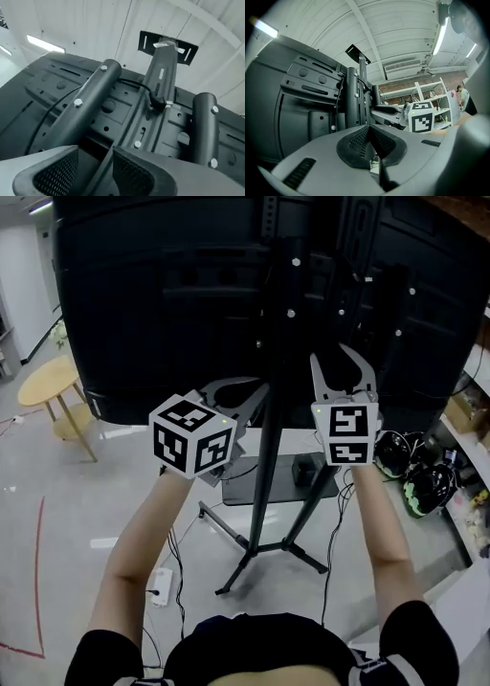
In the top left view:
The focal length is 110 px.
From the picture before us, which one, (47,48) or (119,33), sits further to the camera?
(47,48)

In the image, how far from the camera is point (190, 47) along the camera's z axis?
1.379 feet

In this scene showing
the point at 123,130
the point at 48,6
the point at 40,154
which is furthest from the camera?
the point at 48,6

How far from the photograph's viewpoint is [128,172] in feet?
0.252

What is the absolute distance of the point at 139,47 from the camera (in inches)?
20.31

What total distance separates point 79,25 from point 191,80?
84.15 inches

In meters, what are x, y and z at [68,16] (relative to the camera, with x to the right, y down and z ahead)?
(-0.905, -1.496, 1.509)

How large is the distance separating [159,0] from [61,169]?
1.600 meters

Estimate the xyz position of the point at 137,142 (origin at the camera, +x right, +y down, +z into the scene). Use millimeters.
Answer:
(26, 72, 176)

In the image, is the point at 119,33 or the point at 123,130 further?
the point at 119,33

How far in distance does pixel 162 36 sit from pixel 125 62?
158.9 cm

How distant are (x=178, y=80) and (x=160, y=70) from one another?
1.762m

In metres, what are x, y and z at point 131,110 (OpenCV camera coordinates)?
(0.017, 0.025, 0.211)

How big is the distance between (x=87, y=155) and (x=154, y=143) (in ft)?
0.427

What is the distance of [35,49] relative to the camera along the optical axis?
249.4 cm

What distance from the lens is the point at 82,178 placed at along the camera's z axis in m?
0.169

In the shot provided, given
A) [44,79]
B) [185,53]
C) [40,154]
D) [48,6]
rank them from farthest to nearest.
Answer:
[48,6]
[185,53]
[44,79]
[40,154]

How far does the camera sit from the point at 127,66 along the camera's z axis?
2.013 metres

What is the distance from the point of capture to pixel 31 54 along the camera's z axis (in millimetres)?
2697

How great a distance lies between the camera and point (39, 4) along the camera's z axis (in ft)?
4.438

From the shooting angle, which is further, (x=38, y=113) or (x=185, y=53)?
(x=185, y=53)

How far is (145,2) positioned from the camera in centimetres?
109.3

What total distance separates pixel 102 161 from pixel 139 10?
5.287ft
